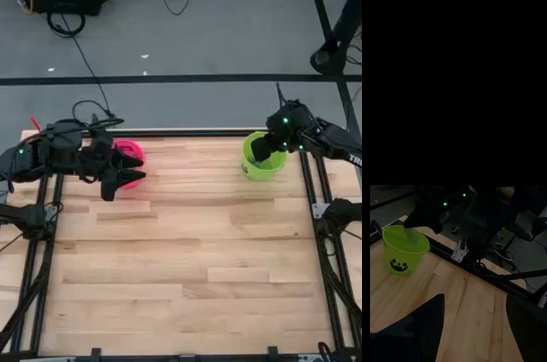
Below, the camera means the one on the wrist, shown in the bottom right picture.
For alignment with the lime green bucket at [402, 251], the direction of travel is left.
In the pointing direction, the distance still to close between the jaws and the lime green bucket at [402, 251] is 14 in.
